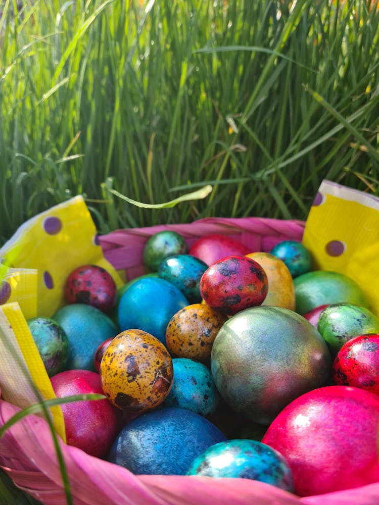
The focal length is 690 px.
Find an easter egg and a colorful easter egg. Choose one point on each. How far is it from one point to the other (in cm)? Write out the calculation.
Easter egg: at (267, 361), depth ≈ 27.4 cm
Colorful easter egg: at (163, 441), depth ≈ 26.1 cm
Offset in the image plane ≈ 5.0 cm
Depth offset = 27.4 - 26.1 = 1.3 cm
Total distance = √(offset in the image plane² + depth offset²) = √(5.0² + 1.3²) = 5.2 cm
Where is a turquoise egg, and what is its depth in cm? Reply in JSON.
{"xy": [244, 463], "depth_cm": 22.8}
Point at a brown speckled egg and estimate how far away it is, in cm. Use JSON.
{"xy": [136, 371], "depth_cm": 26.7}
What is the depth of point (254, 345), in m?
0.277
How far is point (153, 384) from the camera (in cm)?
26.7
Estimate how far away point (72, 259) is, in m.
0.372
